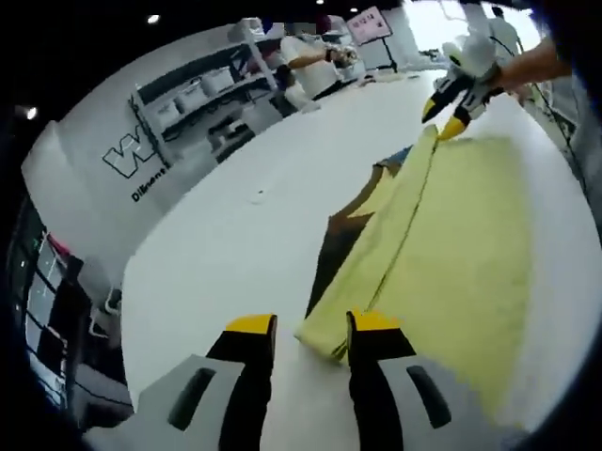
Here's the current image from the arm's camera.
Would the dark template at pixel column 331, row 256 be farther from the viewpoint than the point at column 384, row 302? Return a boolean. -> true
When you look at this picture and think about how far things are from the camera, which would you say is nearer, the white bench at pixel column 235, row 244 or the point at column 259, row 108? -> the white bench at pixel column 235, row 244
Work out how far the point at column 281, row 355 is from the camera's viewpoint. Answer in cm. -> 14.4 cm
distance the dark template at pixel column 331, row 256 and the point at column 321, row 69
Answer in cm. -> 158.4 cm
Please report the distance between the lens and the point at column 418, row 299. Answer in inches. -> 4.9 in
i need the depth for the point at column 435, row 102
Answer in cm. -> 23.9 cm
